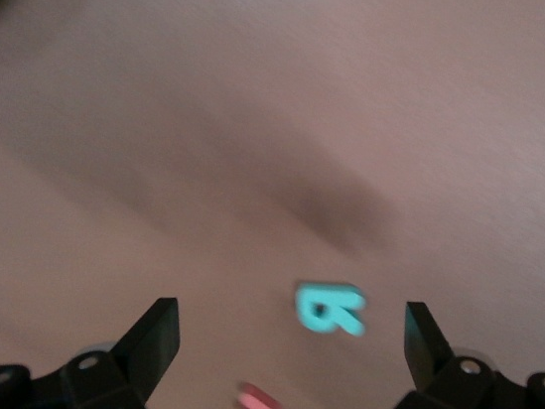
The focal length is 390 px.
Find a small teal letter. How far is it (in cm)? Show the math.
Pixel: (331, 308)
Opposite edges: (296, 306), (356, 310)
Size in pixels = sqrt((356 - 296)**2 + (310 - 306)**2) = 60 px
Actual size ~ 3.4 cm
Distance = focal length * actual size / size in pixels = 390 * 3.4 / 60 = 22.1 cm
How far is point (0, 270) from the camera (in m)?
0.239
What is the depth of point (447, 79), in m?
0.187
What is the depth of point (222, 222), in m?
0.215
